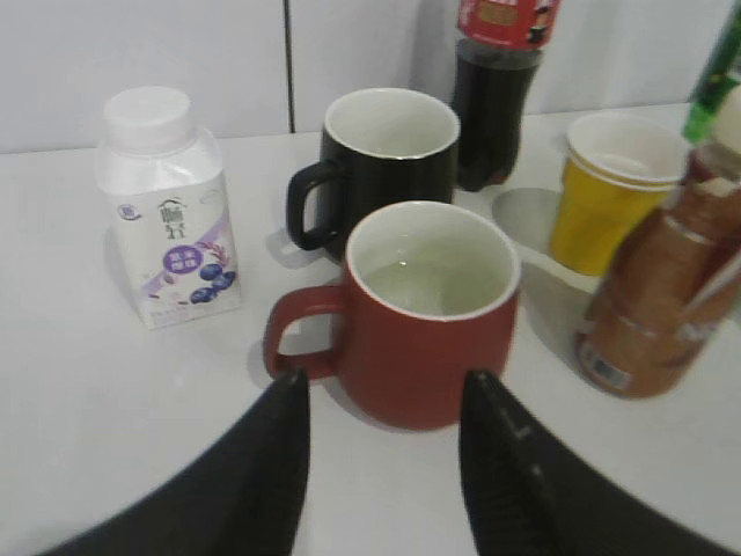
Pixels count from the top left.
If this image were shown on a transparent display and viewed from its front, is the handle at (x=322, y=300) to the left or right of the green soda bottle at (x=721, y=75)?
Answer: left
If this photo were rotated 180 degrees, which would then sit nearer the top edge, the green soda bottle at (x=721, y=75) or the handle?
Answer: the handle
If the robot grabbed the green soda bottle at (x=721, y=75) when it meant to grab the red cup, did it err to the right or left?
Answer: right
